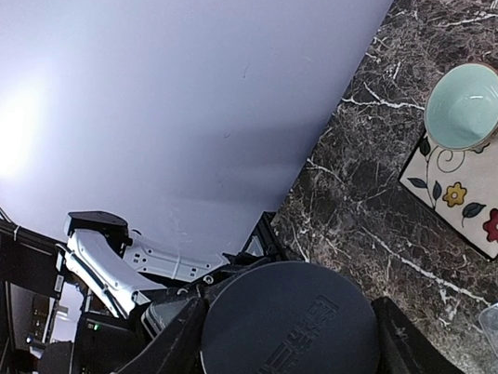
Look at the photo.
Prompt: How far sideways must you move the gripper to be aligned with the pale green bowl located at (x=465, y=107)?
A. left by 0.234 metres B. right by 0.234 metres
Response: B

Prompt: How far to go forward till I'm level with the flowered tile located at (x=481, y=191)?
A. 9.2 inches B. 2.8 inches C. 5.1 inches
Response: A

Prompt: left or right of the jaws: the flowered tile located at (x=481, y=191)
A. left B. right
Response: B

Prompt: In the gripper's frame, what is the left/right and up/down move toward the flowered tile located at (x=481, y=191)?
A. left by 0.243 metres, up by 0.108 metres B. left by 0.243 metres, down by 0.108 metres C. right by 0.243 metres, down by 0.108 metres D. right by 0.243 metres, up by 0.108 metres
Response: C

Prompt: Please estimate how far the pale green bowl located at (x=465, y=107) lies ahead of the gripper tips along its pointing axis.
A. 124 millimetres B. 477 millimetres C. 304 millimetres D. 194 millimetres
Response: C

